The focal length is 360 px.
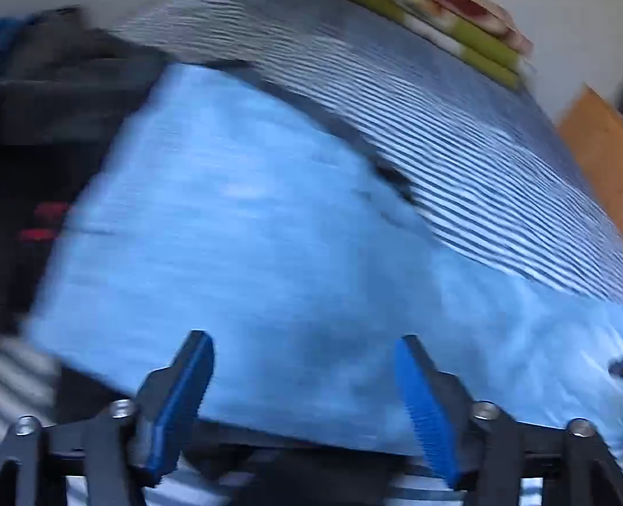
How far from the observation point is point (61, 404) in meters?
0.20

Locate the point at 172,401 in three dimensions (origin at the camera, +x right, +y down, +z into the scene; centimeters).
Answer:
(-3.2, 3.4, 7.2)

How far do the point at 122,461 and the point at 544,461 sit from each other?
0.09m

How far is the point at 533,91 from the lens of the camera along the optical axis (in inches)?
59.90

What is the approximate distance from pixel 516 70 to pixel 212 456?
1.63 meters

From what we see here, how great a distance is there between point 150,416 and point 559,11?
6.786ft

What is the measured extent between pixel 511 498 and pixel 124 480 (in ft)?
0.23

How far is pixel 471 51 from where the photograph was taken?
115.7cm

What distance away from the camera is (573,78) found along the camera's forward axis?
135.4cm

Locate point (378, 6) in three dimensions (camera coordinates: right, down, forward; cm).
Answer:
(26.5, -94.0, 110.0)

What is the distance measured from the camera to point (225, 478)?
208 mm

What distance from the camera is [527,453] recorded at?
0.06m

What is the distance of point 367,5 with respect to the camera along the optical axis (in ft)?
3.65

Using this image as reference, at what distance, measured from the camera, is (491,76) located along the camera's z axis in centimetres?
121.0

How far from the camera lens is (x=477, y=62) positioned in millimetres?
1178

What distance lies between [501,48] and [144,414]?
1.60 m

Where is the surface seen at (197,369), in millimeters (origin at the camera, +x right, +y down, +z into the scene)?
(-31, 32, 89)

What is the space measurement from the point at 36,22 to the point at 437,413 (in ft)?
1.75
